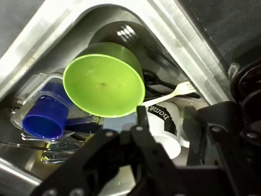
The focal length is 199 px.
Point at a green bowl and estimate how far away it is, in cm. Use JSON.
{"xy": [104, 86], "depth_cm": 39.7}
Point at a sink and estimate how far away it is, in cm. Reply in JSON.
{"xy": [185, 46], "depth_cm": 23.1}
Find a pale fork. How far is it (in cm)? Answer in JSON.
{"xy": [175, 92], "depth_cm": 42.6}
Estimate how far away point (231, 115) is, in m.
0.193
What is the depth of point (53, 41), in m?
0.249
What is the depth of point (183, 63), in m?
0.245
